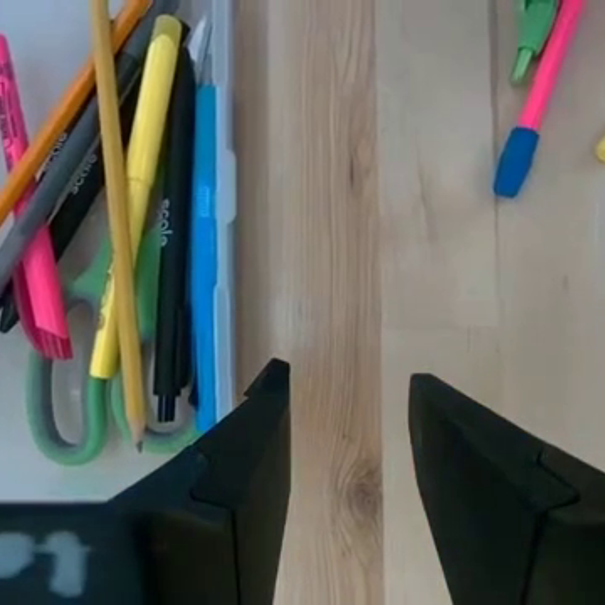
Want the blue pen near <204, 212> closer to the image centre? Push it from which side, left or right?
left
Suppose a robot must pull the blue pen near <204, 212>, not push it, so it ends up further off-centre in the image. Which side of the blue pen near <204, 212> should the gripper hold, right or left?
left
